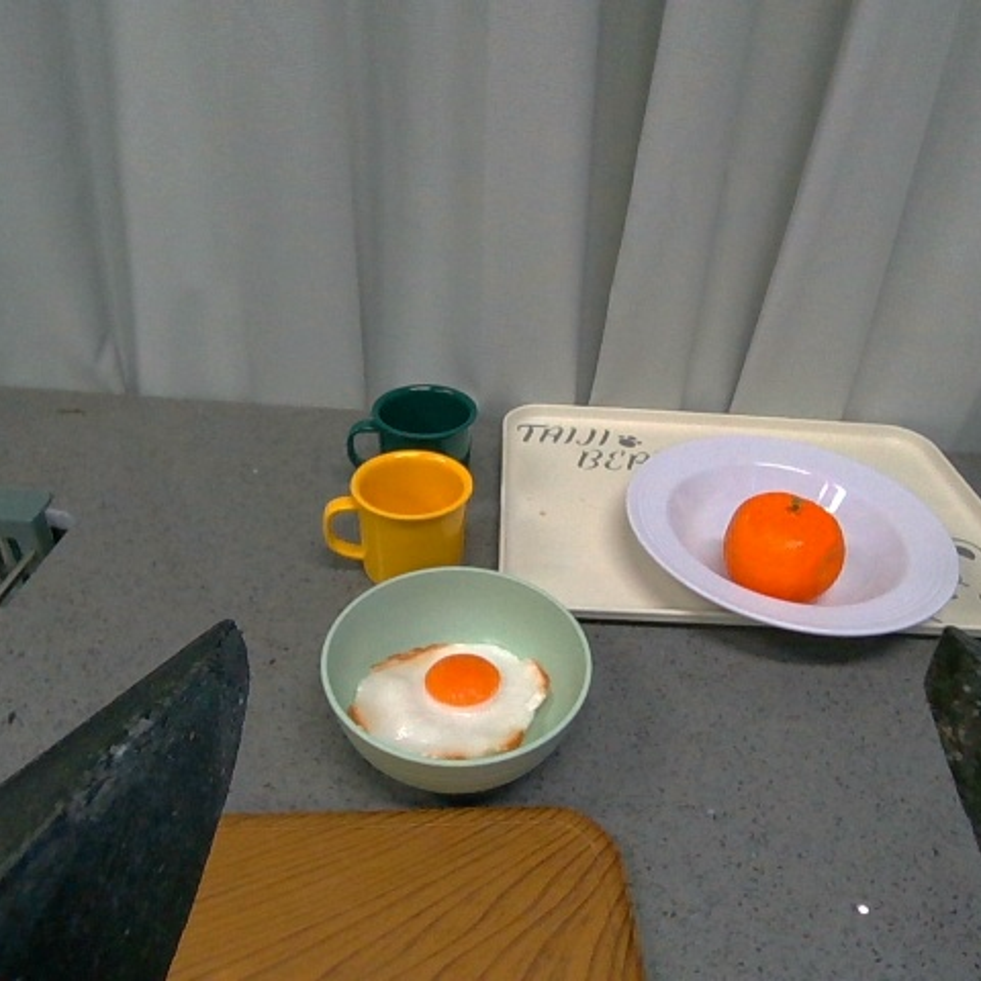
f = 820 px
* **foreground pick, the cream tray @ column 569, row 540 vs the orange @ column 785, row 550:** the orange
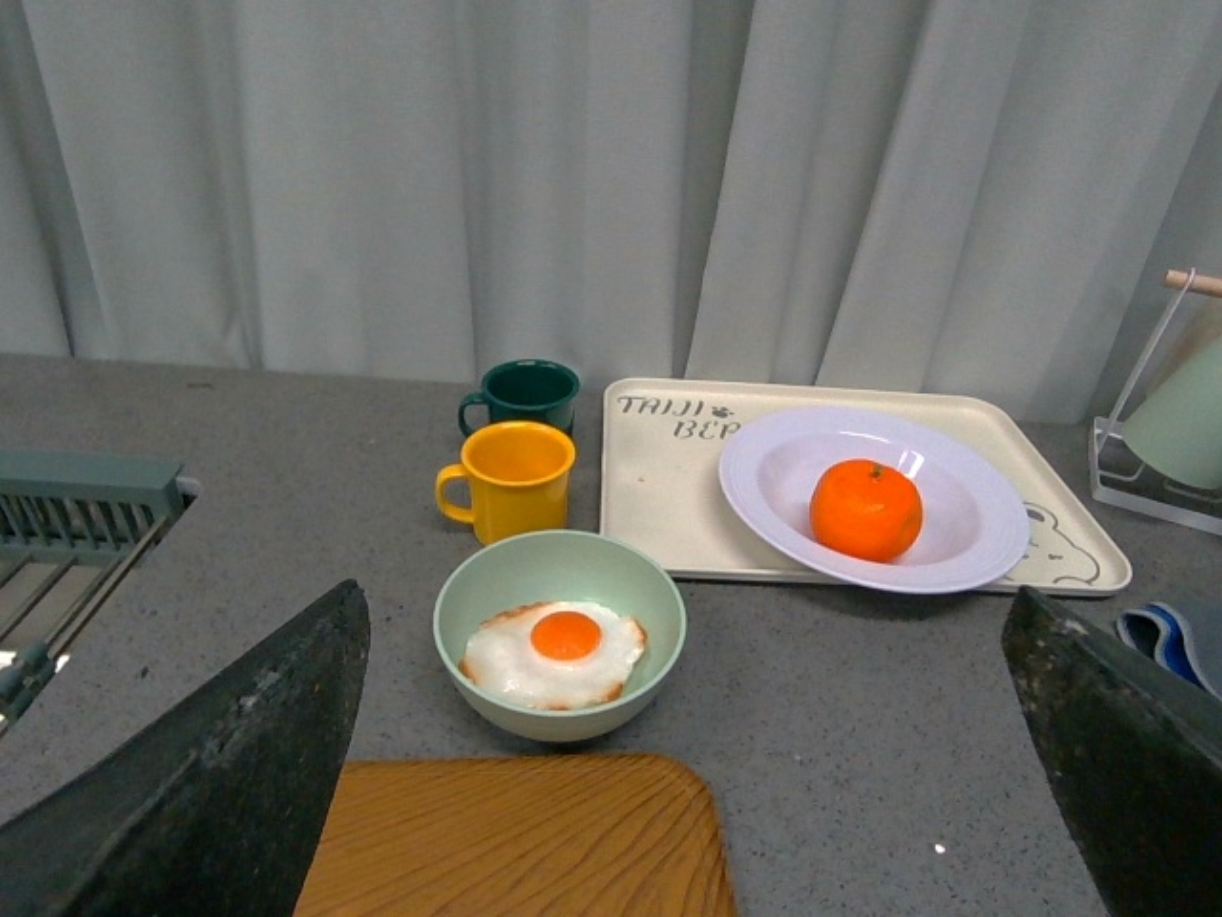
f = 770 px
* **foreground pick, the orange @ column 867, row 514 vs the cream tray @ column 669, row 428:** the orange
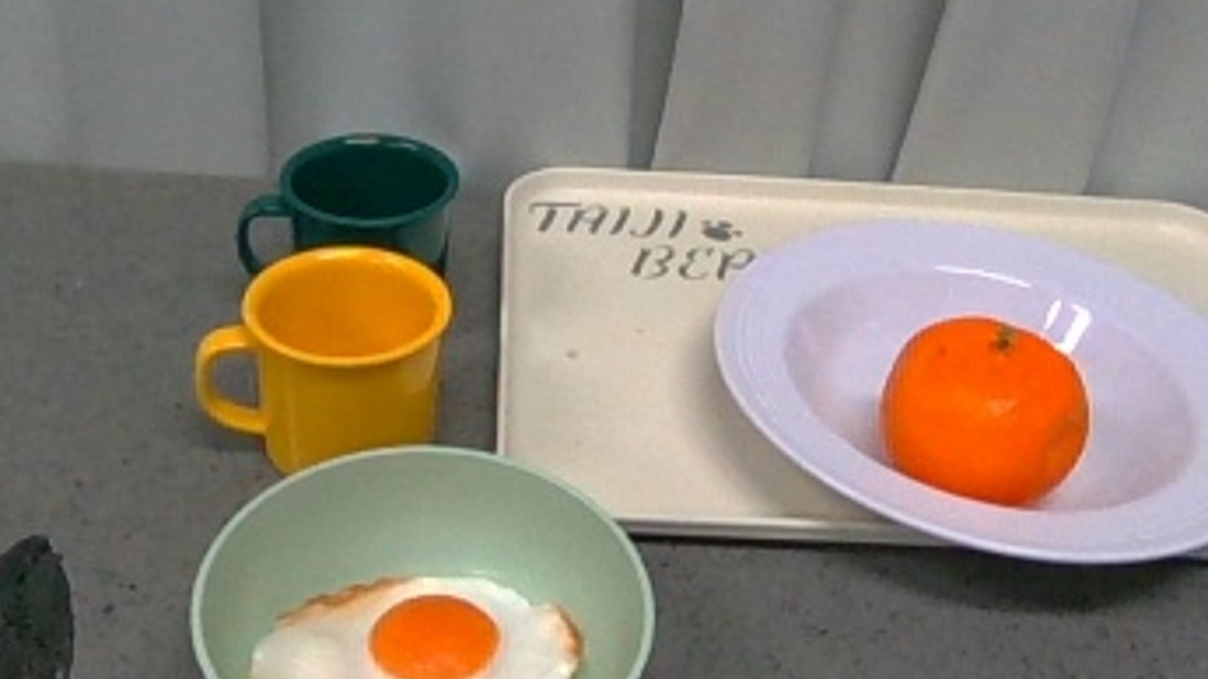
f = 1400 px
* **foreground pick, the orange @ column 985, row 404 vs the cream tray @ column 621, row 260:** the orange
